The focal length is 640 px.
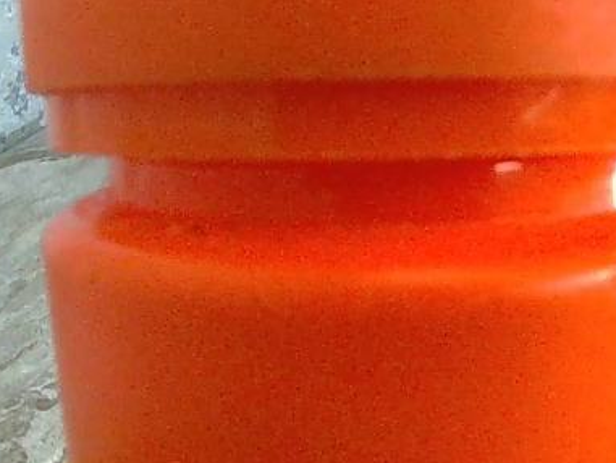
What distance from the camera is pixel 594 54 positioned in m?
0.044

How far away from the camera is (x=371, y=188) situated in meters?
0.048

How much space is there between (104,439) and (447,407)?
3.0 centimetres

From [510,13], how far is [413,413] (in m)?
0.029

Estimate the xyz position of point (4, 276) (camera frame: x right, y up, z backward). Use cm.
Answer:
(-23.4, -3.5, -52.0)

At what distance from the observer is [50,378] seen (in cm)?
44.5

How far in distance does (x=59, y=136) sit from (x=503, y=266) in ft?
0.134

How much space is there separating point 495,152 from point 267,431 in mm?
27

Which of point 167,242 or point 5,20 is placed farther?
point 5,20

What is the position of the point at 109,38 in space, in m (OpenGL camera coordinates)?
(-0.015, 0.014, -0.049)

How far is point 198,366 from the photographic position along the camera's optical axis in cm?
4.9

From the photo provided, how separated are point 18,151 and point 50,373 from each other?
0.303m

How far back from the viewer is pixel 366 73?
0.044m

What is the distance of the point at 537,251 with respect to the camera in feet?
0.151

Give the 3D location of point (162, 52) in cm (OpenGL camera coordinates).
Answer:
(-1.0, 1.3, -4.7)

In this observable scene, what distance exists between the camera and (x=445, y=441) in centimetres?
4.6

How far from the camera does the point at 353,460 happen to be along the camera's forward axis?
4.7 centimetres

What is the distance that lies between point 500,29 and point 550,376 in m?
0.025

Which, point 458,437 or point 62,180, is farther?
point 62,180

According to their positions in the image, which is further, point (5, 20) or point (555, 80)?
point (5, 20)

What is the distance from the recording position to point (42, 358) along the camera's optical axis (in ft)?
1.506
